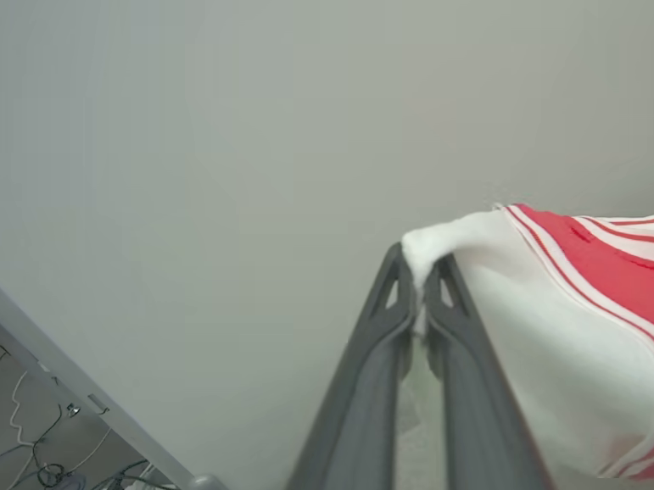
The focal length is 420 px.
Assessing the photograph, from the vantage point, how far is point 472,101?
1.656 feet

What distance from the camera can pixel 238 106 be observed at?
0.462 meters

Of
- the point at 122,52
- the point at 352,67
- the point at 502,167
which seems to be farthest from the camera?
the point at 502,167

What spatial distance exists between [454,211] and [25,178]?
49.0cm

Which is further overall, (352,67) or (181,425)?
(181,425)

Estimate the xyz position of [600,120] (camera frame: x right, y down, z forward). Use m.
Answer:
(0.405, -0.187, 0.550)

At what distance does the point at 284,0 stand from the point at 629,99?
1.685 ft

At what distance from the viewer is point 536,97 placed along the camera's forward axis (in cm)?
51.7

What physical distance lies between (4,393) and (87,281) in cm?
166.9

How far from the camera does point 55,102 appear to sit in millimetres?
435

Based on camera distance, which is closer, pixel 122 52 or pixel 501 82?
pixel 122 52

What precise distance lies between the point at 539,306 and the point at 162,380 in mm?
566

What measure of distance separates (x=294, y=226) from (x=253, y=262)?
0.224ft

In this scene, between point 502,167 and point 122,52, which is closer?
point 122,52

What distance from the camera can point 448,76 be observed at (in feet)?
1.593

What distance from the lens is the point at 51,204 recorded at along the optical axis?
0.475 metres

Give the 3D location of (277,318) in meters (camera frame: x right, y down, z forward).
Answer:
(-0.064, 0.098, 0.579)

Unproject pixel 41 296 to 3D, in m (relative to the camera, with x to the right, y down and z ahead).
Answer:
(-0.316, 0.056, 0.514)

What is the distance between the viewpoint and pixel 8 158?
1.476ft

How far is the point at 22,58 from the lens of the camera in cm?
41.5

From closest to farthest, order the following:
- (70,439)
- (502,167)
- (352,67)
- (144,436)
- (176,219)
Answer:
(352,67) < (176,219) < (502,167) < (144,436) < (70,439)

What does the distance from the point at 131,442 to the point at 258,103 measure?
48.5 centimetres

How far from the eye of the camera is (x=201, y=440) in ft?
2.104
